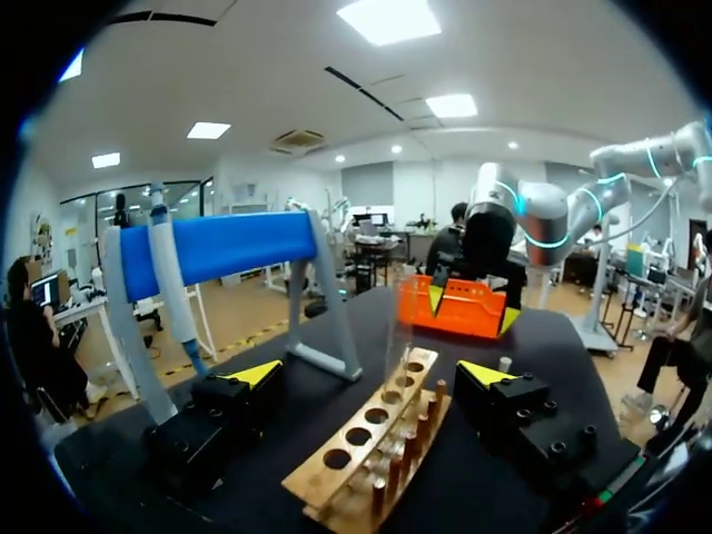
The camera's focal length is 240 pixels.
Question: Tell me the distance from the viewpoint to the rack at (373, 451). (Unit: m)
Answer: Depth: 0.16 m.

Question: depth from camera for the point at (417, 135)
(Unit: m)
Answer: The depth is 3.43 m.

Question: How far away from the viewer does the point at (282, 122) sit? (Unit: m)
Answer: That's 2.84 m.

Question: How far is the point at (354, 193) from me, looking through this camera? (Unit: m)
Answer: 6.16 m from the camera.

Question: Camera distance of the point at (364, 159)? (Unit: m)
Answer: It's about 5.25 m away.

Question: 1.8 m: is the point at (206, 166) farther than that from the camera? Answer yes or no.
Answer: Yes.

